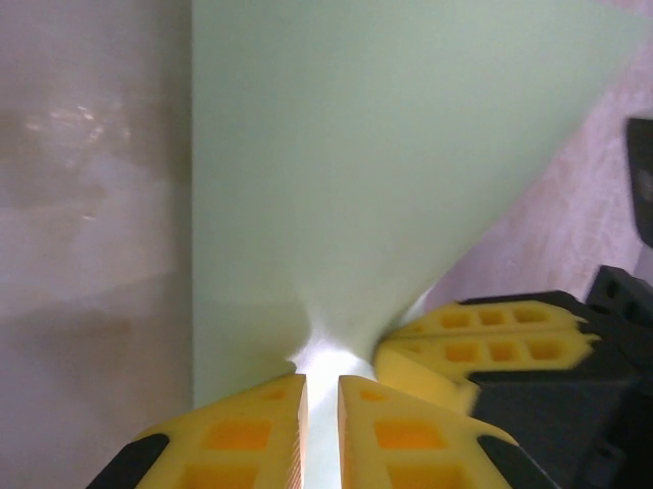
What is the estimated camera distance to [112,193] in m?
0.070

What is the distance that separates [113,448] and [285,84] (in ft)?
0.279

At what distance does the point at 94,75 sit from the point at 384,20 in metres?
0.067

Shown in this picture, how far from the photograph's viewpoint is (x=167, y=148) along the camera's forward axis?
7.5cm

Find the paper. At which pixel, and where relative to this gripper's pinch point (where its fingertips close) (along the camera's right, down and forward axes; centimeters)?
(357, 152), offset (0.9, -5.9, 0.9)

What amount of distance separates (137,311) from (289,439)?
0.039m

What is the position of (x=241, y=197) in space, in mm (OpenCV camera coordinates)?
(-17, -11, 86)

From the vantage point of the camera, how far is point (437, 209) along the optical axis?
141mm

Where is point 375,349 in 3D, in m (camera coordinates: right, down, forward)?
(0.020, 0.036, 0.140)

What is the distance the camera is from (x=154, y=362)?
0.278 ft

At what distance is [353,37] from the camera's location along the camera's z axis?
92 millimetres

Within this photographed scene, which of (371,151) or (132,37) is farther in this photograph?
(371,151)

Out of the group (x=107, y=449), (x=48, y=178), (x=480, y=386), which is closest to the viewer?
(x=48, y=178)

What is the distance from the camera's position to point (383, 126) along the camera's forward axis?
0.107 m

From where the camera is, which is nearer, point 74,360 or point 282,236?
point 74,360

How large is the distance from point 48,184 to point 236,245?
0.037 metres

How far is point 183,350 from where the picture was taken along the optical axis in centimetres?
8.9

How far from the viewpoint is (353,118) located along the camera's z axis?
9.9 centimetres
